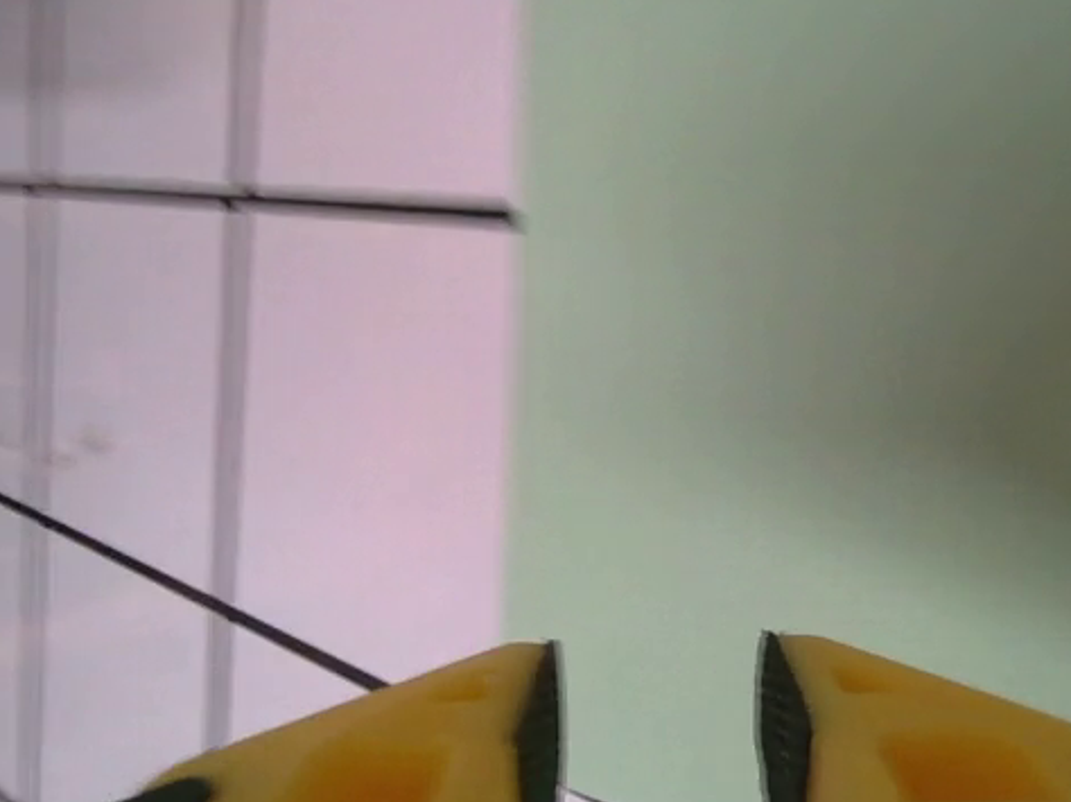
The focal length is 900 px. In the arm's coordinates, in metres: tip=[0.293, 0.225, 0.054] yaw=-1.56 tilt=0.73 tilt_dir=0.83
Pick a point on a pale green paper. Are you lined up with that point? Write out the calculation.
Pale green paper: pixel (848, 41)
Going straight down, the gripper lands at: (832, 589)
Gap right in the picture ~ 0.006 m
Gap up in the picture ~ 0.080 m
Picture right, in the arm's axes = (cos(yaw), sin(yaw)) = (cos(-1.56), sin(-1.56)) = (0.011, -1.000)
Picture up, in the arm's axes = (-sin(yaw), cos(yaw)) = (1.000, 0.011)
Move = gap right * picture right + gap up * picture up = 0.006 * (0.011, -1.000) + 0.080 * (1.000, 0.011) = (0.080, -0.005) m
Goal = tip + move = (0.293, 0.225) + (0.080, -0.005) = (0.373, 0.220) m
Distance to move = sqrt(0.080**2 + (-0.005)**2) = 0.080 m
Lined up (within 0.02 m)? 0.080 >= 0.02, so no
